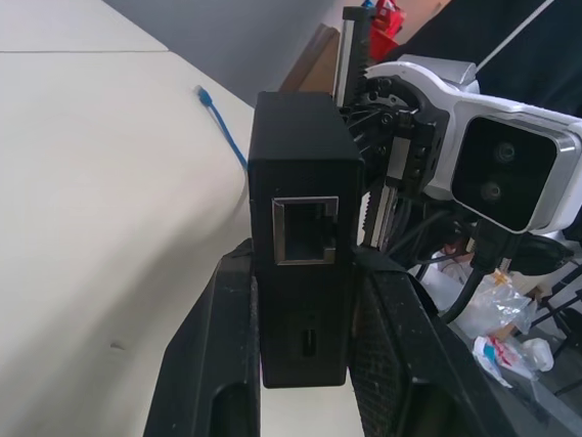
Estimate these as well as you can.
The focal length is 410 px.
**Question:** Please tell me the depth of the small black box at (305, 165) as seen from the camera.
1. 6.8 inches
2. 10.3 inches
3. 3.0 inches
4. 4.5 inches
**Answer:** 3. 3.0 inches

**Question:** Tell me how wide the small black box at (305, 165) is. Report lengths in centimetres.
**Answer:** 2.0 centimetres.

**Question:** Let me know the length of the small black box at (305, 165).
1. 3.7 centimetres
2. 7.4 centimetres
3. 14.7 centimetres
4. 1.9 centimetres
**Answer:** 2. 7.4 centimetres

